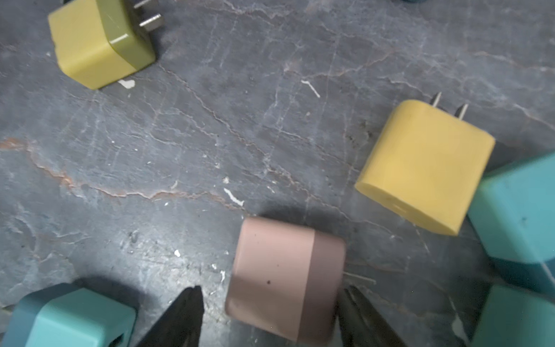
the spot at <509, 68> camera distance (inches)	5
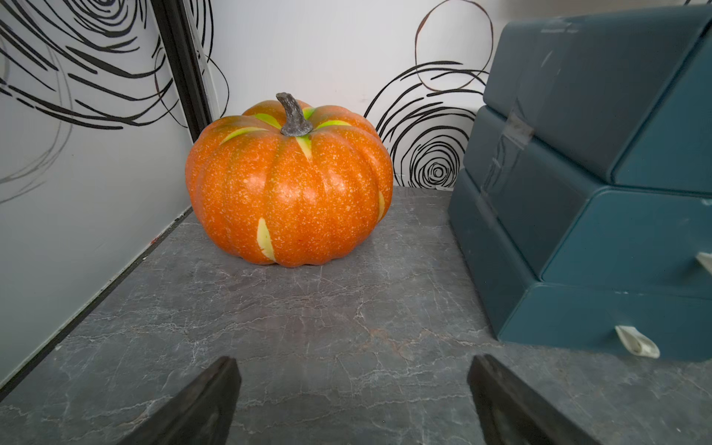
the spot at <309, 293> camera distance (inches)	10
